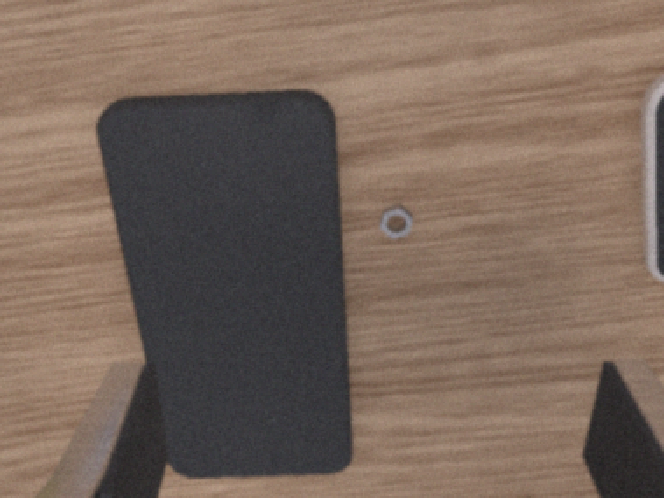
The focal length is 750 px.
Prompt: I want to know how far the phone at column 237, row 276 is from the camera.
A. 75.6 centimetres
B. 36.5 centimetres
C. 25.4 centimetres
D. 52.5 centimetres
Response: C

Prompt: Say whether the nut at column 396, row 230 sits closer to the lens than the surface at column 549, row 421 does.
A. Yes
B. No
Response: A

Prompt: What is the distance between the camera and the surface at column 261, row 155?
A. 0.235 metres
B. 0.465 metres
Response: A

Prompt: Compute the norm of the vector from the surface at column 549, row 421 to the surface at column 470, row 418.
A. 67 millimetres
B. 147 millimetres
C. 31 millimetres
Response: C

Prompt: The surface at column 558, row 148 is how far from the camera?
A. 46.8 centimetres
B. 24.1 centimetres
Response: B

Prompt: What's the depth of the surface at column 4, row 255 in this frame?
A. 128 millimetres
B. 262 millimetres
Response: B

